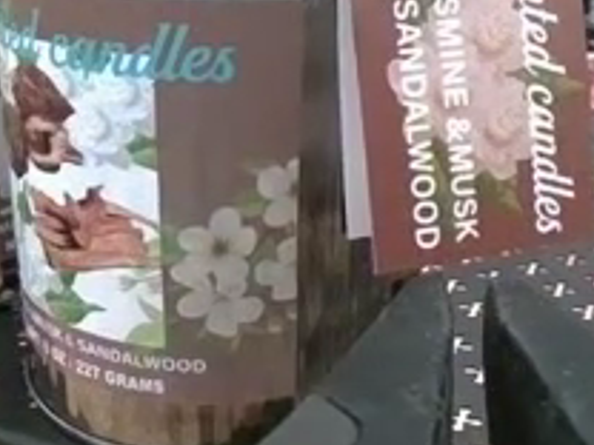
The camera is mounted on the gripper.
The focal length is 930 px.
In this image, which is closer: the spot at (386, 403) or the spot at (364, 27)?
spot at (386, 403)

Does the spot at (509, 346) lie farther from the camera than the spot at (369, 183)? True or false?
False.

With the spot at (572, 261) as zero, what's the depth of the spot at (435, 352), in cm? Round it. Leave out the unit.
-14

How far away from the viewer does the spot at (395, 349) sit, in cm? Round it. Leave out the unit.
8

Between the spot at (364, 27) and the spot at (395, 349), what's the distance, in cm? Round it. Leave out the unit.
6

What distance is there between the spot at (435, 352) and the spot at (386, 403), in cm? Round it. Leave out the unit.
1

